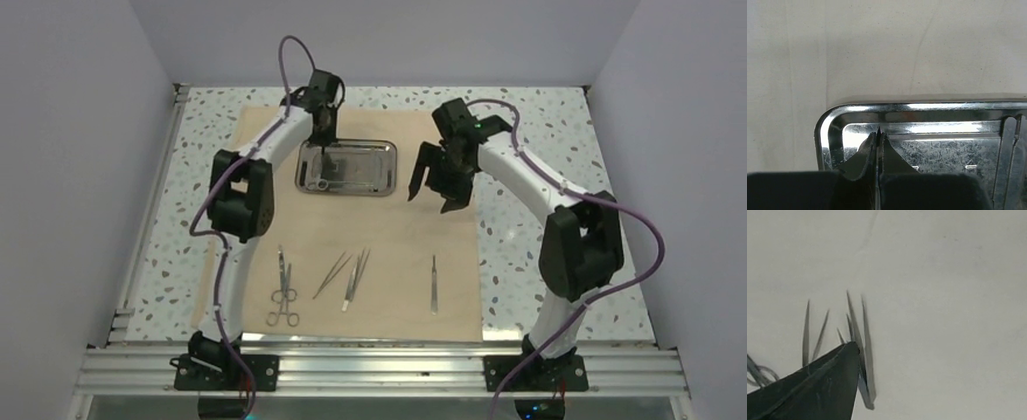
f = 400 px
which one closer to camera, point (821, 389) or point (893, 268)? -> Point (821, 389)
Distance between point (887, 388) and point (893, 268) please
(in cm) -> 14 cm
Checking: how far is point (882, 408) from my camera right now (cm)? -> 40 cm
